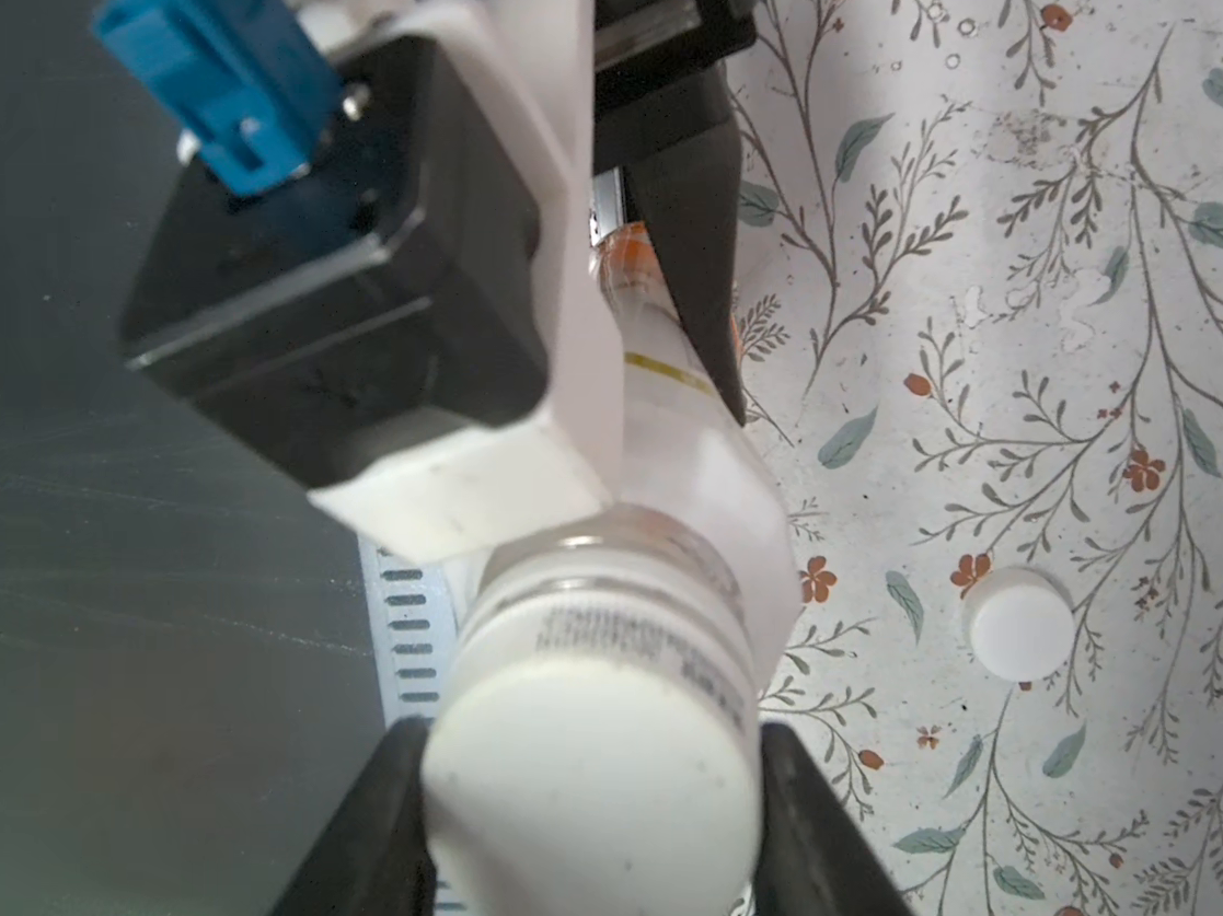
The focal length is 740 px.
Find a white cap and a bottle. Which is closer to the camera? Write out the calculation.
White cap: at (1020, 622), depth ≈ 28.7 cm
Bottle: at (590, 772), depth ≈ 7.5 cm
Depths: 7.5 < 28.7
Closer: bottle
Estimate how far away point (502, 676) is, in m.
0.075
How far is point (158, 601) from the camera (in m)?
0.341
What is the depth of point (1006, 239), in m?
0.278
